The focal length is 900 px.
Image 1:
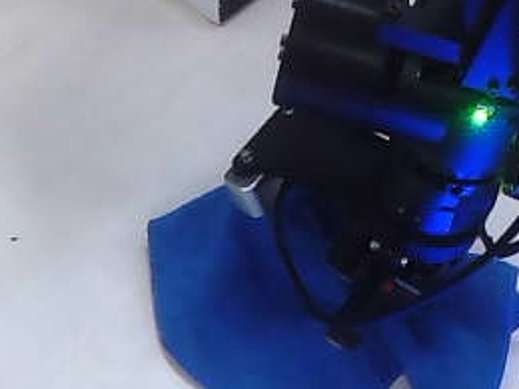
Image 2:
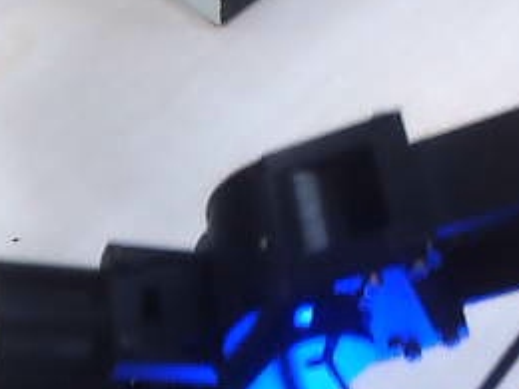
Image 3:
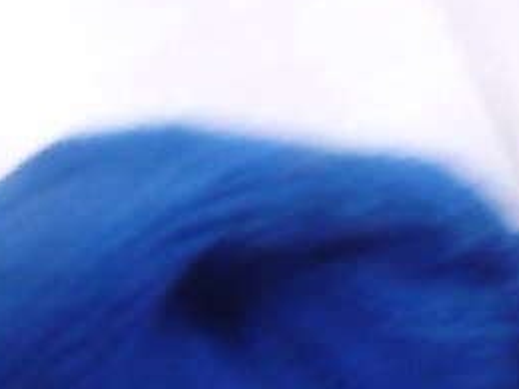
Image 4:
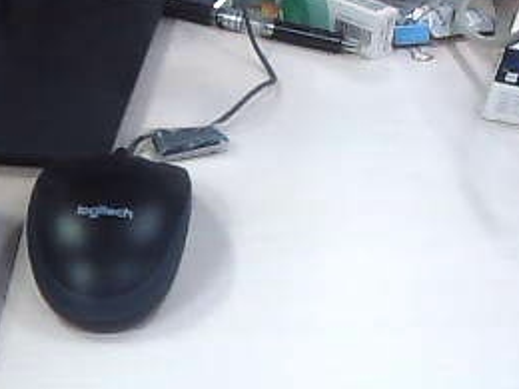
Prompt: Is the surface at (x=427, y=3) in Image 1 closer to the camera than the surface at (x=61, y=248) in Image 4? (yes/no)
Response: No.

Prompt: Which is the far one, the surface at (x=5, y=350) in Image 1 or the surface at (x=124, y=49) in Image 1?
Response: The surface at (x=124, y=49) in Image 1.

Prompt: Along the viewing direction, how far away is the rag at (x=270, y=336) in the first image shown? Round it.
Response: ~53 cm.

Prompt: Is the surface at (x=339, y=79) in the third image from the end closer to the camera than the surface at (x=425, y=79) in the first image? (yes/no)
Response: No.

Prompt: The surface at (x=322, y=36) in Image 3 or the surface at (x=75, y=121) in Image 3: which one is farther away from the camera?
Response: The surface at (x=322, y=36) in Image 3.

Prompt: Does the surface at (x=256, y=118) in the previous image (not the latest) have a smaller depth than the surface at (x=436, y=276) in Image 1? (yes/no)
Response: Yes.

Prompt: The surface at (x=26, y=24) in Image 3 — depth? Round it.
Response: ~15 cm.

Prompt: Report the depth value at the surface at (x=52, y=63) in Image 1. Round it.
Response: ~63 cm.

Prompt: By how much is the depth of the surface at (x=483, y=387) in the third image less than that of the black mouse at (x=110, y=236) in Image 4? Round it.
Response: 18 cm.

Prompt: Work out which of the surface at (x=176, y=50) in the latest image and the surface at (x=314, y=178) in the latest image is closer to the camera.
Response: The surface at (x=314, y=178) in the latest image.

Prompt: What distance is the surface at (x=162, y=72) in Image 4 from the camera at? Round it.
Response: ~52 cm.

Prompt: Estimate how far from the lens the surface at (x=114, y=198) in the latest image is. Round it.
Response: ~34 cm.

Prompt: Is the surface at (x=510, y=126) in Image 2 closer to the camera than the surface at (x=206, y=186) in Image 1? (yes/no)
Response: Yes.

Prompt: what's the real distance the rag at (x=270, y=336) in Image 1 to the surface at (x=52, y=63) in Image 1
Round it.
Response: ~25 cm.

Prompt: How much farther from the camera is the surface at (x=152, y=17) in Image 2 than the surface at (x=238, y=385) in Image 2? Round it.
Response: ~40 cm.

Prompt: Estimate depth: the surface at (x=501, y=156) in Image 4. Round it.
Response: ~47 cm.

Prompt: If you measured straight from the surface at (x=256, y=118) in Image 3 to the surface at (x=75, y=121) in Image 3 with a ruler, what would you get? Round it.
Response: ~4 cm.

